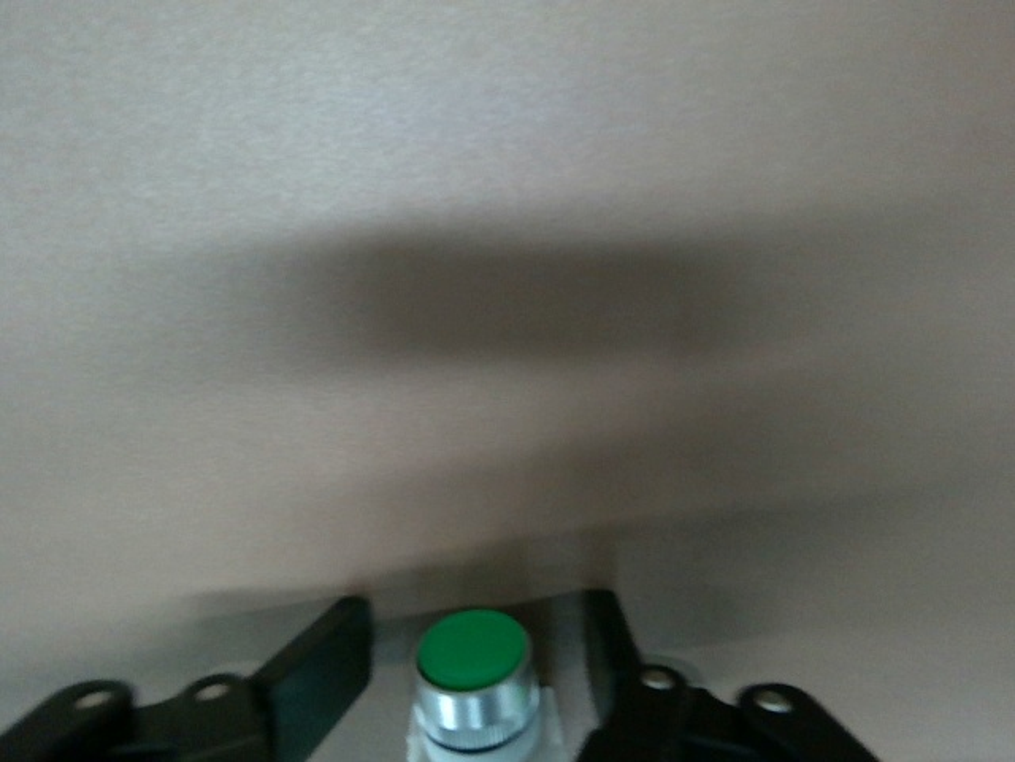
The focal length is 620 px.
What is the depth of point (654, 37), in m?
0.114
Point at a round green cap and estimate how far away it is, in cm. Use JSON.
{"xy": [473, 646], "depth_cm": 13.9}
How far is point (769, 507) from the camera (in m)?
0.145
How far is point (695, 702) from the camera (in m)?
0.111
